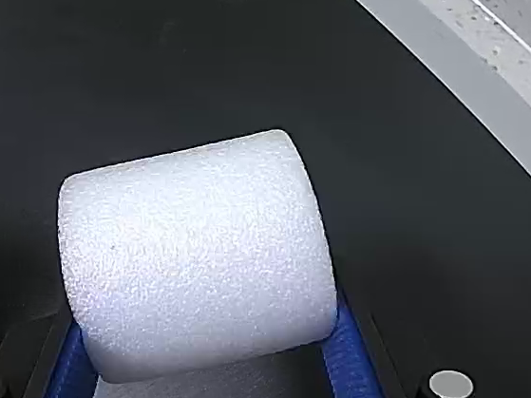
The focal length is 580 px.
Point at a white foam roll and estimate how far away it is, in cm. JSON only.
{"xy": [196, 256], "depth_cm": 9.8}
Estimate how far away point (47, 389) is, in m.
0.079
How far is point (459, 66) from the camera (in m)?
0.237
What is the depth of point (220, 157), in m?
0.109
